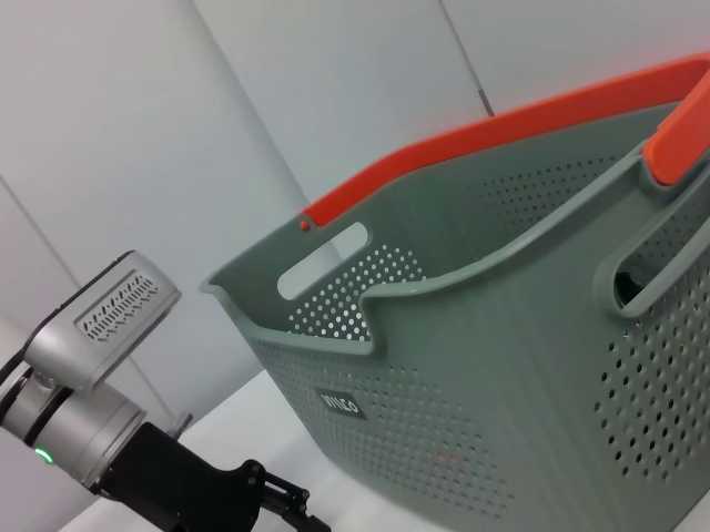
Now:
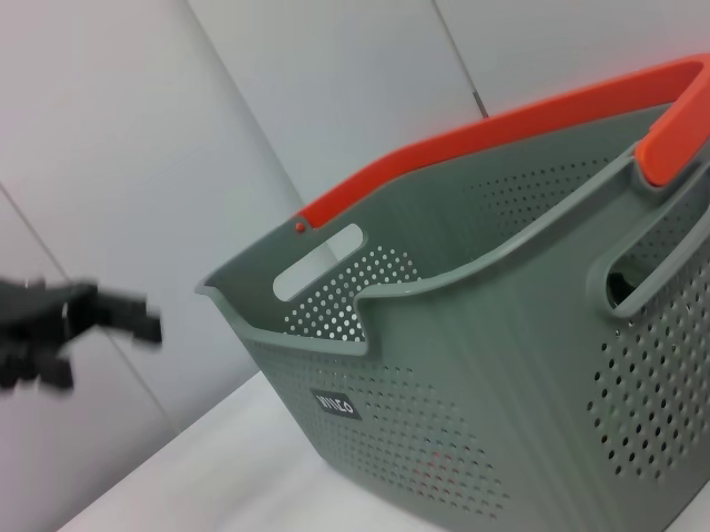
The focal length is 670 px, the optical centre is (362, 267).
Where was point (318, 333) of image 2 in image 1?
[323, 331]
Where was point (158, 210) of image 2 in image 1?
[162, 208]
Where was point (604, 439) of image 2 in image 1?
[611, 440]
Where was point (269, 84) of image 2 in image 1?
[273, 82]
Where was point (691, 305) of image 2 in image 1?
[699, 305]
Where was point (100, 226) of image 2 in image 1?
[104, 224]
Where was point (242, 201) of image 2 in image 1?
[246, 199]
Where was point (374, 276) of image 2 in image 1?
[379, 275]
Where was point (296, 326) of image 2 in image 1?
[301, 325]
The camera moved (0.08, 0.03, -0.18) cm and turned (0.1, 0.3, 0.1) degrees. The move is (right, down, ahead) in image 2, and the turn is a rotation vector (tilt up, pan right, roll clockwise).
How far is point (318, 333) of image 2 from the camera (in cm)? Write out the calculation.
Same point in image 1: (323, 331)
Lens distortion: small
Corrected for the turn = (323, 331) rotated by (-0.1, -0.3, -0.1) degrees = (320, 332)
Parallax in x = 320 - 318 = 2 px, too small to triangulate
Depth ≈ 60.0 cm
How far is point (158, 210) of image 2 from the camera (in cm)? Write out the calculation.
Same point in image 1: (162, 208)
Lens distortion: small
Corrected for the turn = (162, 208) rotated by (-0.1, -0.3, -0.1) degrees = (158, 209)
Parallax in y = 209 - 210 = -1 px, too small to triangulate
Depth ≈ 82.6 cm
